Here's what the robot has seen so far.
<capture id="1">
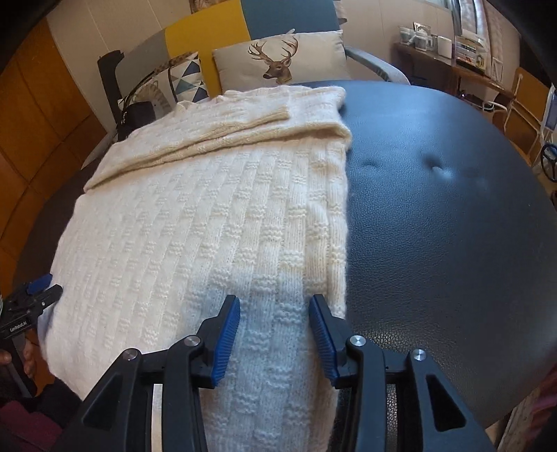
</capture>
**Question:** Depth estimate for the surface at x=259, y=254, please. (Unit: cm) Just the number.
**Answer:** 14.2

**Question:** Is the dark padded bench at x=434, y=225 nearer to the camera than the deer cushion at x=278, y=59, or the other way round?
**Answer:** dark padded bench

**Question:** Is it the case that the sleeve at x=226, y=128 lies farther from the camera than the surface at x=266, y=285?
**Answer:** Yep

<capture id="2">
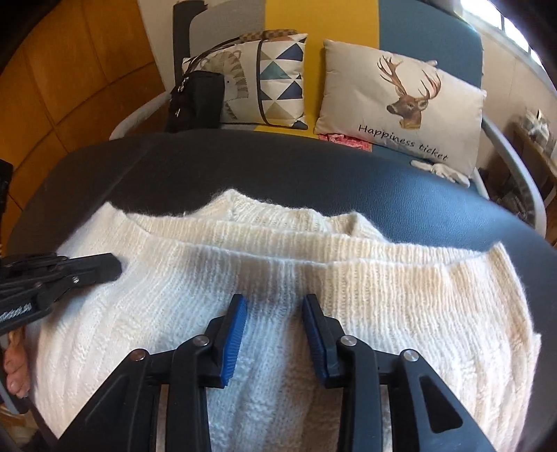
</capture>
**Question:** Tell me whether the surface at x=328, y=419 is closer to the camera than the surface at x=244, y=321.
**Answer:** Yep

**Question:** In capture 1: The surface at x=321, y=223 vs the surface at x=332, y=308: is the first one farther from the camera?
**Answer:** Yep

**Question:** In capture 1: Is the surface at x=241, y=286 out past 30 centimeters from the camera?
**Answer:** Nope

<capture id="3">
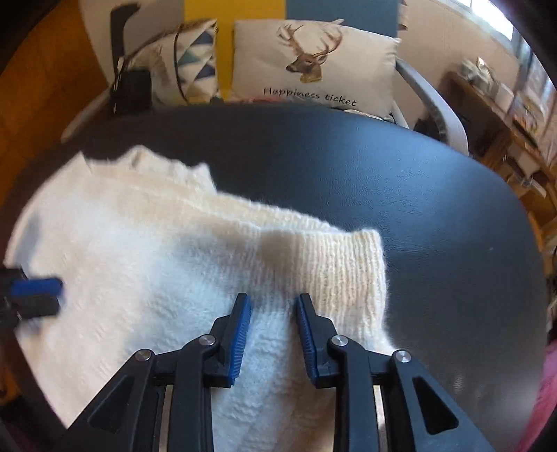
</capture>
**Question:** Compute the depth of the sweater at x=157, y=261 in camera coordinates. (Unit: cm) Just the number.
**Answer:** 12.6

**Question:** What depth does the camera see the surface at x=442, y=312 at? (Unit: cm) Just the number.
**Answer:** 11.2

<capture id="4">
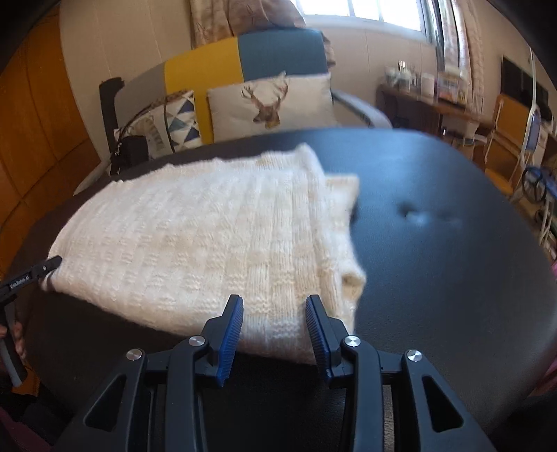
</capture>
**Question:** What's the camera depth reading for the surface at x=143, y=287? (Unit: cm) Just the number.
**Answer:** 14.7

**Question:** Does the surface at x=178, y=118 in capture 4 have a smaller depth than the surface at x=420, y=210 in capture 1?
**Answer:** Nope

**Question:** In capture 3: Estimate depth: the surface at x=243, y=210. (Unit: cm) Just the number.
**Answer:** 14.8

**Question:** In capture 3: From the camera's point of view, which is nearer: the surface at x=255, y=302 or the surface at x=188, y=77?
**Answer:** surface at x=255, y=302

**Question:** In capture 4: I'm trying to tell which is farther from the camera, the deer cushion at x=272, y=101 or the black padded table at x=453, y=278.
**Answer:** deer cushion

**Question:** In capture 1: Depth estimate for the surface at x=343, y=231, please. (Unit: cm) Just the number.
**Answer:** 13.7

